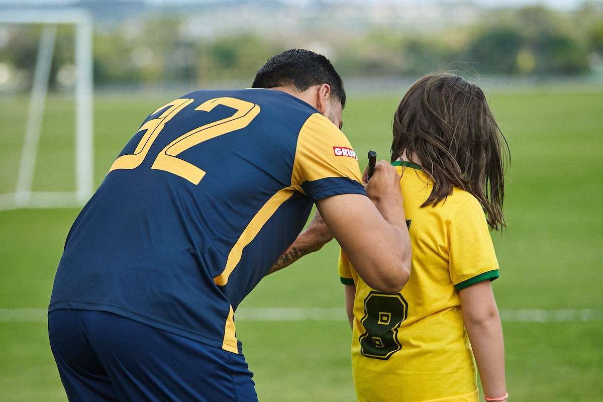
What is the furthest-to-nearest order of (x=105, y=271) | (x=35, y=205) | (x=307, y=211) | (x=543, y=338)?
(x=35, y=205), (x=543, y=338), (x=307, y=211), (x=105, y=271)

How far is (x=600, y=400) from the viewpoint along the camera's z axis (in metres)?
8.59

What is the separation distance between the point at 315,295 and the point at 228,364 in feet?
35.8

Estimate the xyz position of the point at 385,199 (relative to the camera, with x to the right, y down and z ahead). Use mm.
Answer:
(275, -4, 4340)

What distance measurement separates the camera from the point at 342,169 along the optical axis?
13.6 feet

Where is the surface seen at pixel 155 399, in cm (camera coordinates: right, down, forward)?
(-43, 58, 388)

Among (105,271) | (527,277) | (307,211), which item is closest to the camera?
(105,271)

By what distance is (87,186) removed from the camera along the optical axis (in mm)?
27703

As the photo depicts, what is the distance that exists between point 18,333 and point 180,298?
8716 millimetres

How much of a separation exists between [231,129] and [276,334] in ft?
26.6

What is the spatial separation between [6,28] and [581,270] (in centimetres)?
1409

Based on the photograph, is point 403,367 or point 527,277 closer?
point 403,367

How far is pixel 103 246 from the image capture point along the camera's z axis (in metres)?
3.94

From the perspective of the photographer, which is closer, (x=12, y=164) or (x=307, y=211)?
(x=307, y=211)

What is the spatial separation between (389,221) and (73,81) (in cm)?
2747

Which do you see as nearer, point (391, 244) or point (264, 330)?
point (391, 244)

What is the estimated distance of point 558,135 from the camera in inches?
2009

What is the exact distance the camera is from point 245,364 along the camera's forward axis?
412 cm

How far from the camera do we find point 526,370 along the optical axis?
9820 millimetres

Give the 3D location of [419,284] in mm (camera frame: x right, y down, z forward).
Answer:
(388, 276, 4379)

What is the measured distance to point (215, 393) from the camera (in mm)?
3910

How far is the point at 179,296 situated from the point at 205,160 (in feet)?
1.49

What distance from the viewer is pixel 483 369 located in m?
4.31
